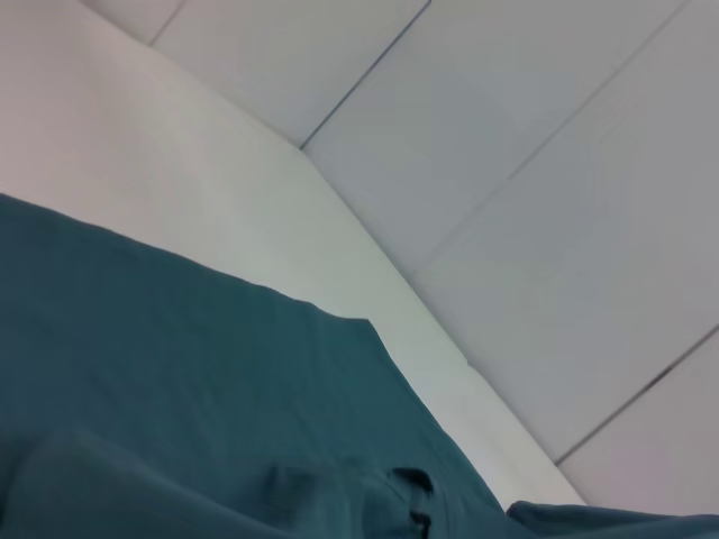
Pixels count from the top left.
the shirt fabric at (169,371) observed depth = 0.41 m
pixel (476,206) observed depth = 1.15 m
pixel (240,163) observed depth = 0.95 m
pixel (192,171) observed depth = 0.76 m
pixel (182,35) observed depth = 1.10 m
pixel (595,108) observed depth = 1.07 m
